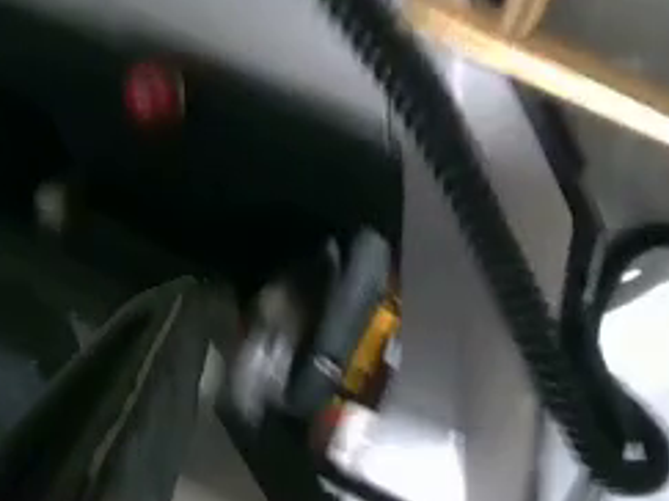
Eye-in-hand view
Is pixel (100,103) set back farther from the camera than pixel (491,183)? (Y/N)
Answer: Y.
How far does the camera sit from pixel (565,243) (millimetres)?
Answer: 408 millimeters.
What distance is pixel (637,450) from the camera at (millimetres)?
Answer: 462 millimeters.
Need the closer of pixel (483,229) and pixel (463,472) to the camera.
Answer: Pixel (483,229).
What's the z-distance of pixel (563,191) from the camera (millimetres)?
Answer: 402 millimeters.
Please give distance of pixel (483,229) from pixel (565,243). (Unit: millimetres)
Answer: 45 millimeters.
